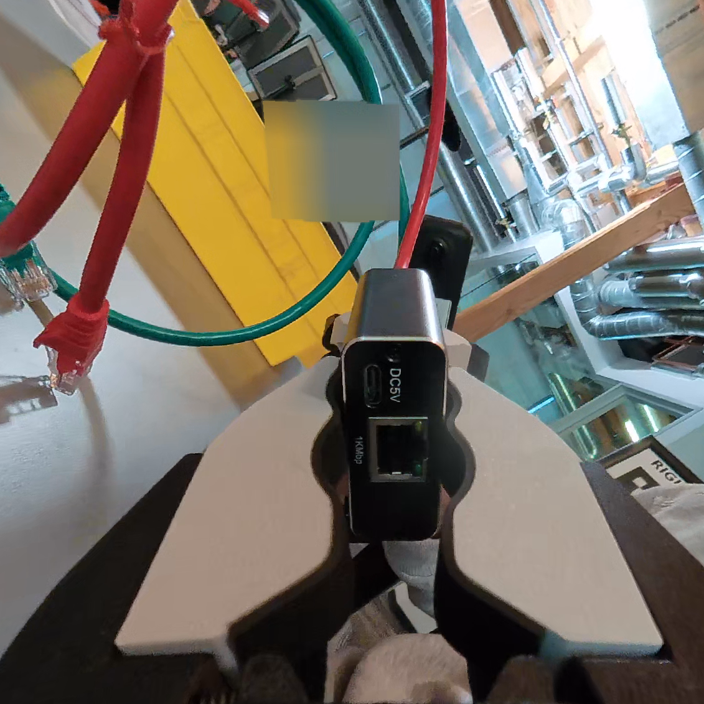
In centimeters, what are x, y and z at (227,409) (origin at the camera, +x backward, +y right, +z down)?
(-29.2, -6.9, 3.5)

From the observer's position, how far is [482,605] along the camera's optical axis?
6.4 cm

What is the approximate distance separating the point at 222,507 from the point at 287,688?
3.4 cm

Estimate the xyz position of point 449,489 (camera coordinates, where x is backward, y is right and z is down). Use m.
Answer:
(-0.102, 0.021, 0.029)

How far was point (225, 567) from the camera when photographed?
7.2 centimetres

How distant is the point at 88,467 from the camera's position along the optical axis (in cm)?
15.7

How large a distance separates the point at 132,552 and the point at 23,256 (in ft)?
0.427

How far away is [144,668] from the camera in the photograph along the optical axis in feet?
0.196

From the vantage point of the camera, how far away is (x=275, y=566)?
71 millimetres

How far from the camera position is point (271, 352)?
44.7 cm

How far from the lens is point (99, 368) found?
19.7cm

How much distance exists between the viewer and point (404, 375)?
10.3 centimetres

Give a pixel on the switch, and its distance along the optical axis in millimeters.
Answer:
[396,401], 105 millimeters
